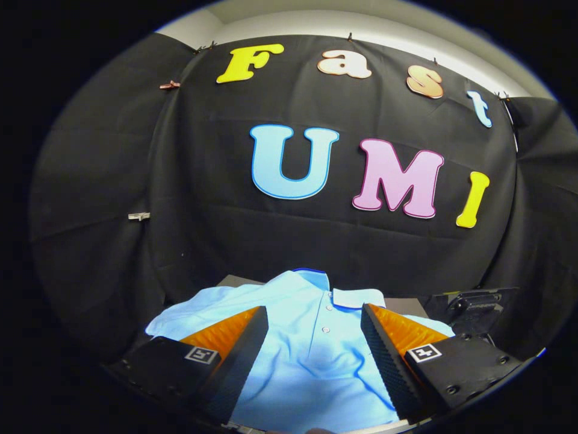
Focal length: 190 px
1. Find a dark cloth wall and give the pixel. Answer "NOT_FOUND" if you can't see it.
(312,240)
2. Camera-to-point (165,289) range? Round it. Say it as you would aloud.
Eighty-two centimetres.
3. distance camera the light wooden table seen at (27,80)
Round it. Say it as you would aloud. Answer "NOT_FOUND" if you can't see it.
NOT_FOUND
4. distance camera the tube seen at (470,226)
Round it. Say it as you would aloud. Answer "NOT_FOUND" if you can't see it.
NOT_FOUND
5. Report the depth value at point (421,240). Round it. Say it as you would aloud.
Sixty-nine centimetres.
